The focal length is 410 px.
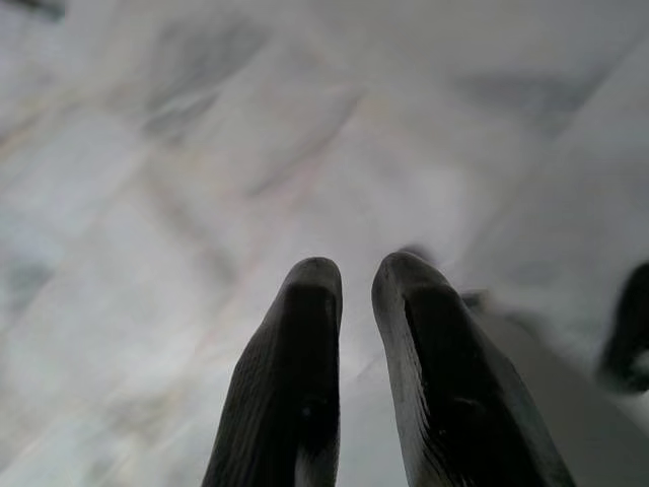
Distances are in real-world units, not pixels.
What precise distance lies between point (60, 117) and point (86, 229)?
21.5 cm

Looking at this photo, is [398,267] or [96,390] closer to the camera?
[398,267]

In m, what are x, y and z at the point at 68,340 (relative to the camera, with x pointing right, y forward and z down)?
(-0.488, 0.774, 0.181)

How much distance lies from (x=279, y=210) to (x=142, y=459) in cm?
51.9

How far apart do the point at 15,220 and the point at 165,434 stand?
0.489m

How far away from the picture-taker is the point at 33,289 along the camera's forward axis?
782 millimetres

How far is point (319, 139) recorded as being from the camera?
0.656 m

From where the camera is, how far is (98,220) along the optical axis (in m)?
0.752

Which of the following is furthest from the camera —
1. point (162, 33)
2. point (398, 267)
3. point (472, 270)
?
point (162, 33)

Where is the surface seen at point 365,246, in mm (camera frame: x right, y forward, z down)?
(56, 647, 4)

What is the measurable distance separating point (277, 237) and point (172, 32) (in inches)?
16.50

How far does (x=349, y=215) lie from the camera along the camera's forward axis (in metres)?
0.649

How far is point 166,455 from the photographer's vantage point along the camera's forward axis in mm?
735

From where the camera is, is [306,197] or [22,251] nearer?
[306,197]

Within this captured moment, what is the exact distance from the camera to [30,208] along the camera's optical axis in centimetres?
77.5

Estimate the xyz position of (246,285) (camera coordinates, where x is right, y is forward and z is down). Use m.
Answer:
(-0.135, 0.684, 0.069)

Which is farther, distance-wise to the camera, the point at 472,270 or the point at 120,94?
the point at 120,94

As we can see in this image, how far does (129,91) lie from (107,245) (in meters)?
0.278

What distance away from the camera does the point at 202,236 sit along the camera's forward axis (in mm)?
701

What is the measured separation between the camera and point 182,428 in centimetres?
72.4

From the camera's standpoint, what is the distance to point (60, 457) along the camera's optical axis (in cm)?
78.9

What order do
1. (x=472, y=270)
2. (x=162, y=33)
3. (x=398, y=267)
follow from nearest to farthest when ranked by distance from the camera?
(x=398, y=267)
(x=472, y=270)
(x=162, y=33)

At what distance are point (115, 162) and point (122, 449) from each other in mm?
524
